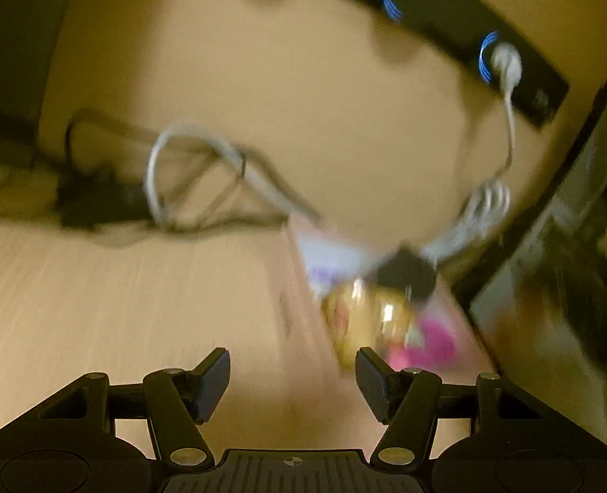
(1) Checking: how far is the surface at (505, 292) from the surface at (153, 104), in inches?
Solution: It's about 18.9in.
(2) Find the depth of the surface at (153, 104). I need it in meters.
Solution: Close to 0.345m.
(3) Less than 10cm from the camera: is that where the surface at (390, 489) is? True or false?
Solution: true
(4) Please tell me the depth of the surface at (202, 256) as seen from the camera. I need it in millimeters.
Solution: It's about 370mm away.
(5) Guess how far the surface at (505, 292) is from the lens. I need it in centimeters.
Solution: Close to 40.6cm.
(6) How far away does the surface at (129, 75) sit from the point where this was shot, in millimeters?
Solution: The surface at (129, 75) sits about 321mm away.
